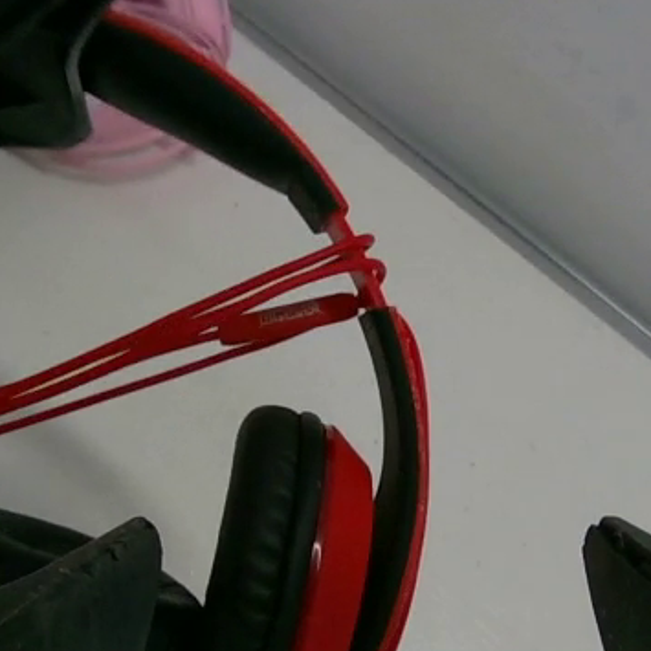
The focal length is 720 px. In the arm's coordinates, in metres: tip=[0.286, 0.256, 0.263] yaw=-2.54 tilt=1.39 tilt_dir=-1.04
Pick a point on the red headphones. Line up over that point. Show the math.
Red headphones: at (296, 626)
Spot straight below the gripper: (336, 572)
Gap right in the picture: about -0.007 m
Gap up in the picture: about -0.011 m
Picture right, in the arm's axes = (cos(yaw), sin(yaw)) = (cos(-2.54), sin(-2.54)) = (-0.824, -0.566)
Picture up, in the arm's axes = (-sin(yaw), cos(yaw)) = (0.566, -0.824)
Move = gap right * picture right + gap up * picture up = -0.007 * (-0.824, -0.566) + (-0.011) * (0.566, -0.824) = (0.000, 0.013) m
Target = tip + move = (0.286, 0.256) + (0.000, 0.013) = (0.286, 0.269) m
Length of the move = sqrt(0.000^2 + 0.013^2) = 0.013 m
Lined up before the move (within 0.02 m)? 0.013 < 0.02, so yes
